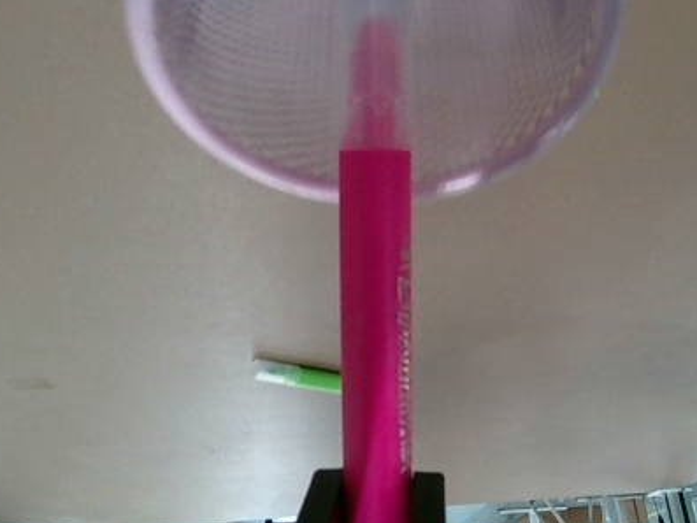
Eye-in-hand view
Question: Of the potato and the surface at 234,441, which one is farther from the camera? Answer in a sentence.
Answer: This image doesn't seem to have a potato in it.

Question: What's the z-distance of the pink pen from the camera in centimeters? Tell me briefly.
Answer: Close to 14.1 cm.

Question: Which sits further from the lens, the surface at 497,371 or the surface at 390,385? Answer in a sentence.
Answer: The farther one is the surface at 497,371.

